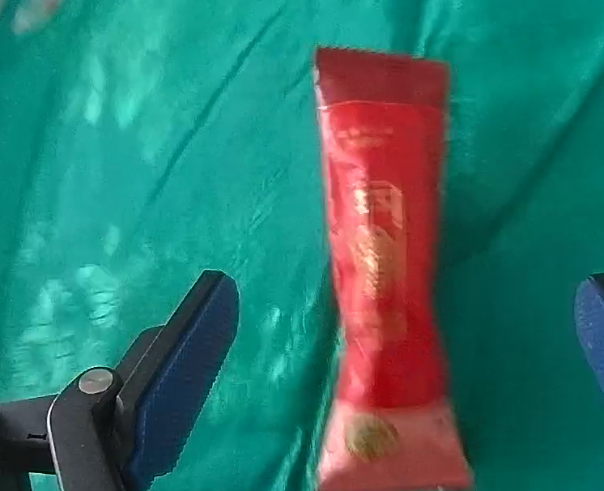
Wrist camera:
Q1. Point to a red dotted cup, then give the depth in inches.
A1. No red dotted cup visible

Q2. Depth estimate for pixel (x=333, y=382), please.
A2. Around 6 inches

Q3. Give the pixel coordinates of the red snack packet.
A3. (x=388, y=264)

